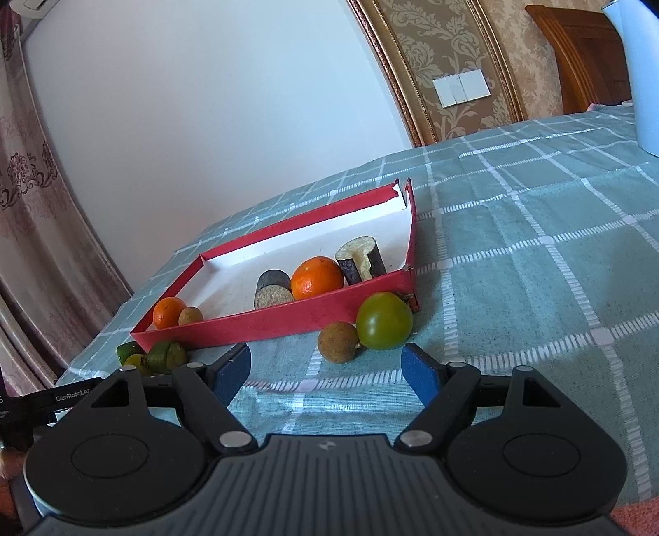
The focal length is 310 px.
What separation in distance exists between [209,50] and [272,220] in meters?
0.701

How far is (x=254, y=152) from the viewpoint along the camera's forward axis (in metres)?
0.905

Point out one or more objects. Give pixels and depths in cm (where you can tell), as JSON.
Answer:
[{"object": "green round fruit", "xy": [384, 320], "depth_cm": 17.1}, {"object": "small brown fruit", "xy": [190, 315]}, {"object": "wooden chair", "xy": [584, 57]}, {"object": "white jug", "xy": [639, 74]}, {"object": "red tray", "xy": [288, 325], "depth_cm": 23.2}]

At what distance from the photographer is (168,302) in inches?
12.21

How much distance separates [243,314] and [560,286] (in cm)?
22.8

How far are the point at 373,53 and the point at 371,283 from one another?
797 millimetres

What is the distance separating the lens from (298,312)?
22.0 cm

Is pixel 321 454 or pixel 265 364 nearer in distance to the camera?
pixel 321 454

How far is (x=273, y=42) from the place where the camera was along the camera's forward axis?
737 millimetres

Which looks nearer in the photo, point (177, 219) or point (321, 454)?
point (321, 454)

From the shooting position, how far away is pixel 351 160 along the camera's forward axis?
91.5 centimetres

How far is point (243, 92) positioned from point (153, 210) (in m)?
0.531

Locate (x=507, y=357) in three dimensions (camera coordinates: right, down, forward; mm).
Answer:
(95, 43, 138)

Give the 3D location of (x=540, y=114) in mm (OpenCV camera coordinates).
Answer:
(744, -561, 774)

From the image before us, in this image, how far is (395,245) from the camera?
0.947ft

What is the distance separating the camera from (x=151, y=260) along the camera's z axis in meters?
1.077

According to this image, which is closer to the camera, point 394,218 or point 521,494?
point 521,494

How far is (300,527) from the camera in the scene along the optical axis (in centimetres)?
3.4
